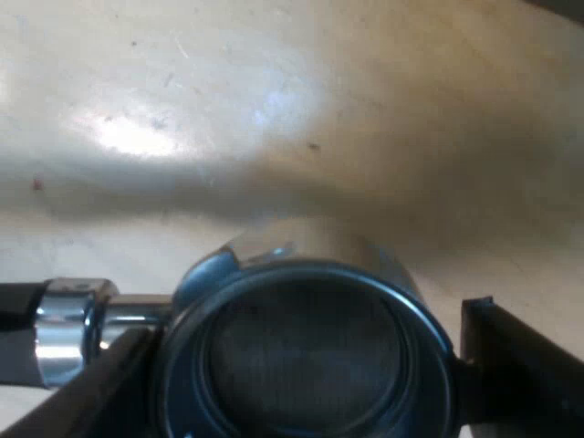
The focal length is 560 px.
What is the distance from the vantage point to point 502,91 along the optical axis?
0.183 m

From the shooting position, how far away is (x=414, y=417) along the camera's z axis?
0.390 ft

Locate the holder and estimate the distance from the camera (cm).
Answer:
[301, 356], 12.8 cm

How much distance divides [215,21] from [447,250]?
11.2cm

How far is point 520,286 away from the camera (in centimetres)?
20.5

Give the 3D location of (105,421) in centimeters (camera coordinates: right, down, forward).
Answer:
(-2.7, 2.7, 7.8)

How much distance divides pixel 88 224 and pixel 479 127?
0.146m

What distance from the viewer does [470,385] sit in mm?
105

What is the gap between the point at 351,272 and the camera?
0.333ft

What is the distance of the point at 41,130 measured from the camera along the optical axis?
0.662 ft

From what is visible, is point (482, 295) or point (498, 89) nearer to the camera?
point (498, 89)

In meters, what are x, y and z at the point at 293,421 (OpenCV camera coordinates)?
(-0.002, 0.043, 0.127)

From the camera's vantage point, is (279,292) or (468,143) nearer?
(279,292)

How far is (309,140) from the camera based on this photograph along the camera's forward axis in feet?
0.636

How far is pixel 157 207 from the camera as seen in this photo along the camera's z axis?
0.207 m

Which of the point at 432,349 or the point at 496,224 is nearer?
the point at 432,349

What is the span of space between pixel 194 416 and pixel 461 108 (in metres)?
0.130

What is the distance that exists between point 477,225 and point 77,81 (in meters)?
0.149
